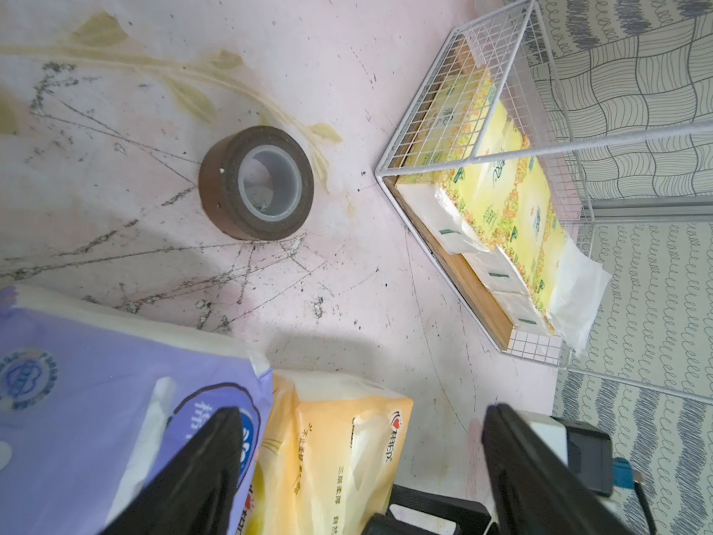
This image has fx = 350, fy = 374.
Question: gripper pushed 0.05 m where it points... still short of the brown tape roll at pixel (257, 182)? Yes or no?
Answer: yes

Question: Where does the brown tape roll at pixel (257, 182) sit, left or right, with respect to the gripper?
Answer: left

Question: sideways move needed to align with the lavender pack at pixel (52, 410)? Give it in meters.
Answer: 0.089 left

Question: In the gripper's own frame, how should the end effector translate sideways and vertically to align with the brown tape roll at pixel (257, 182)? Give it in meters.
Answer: 0.056 left, 0.026 up

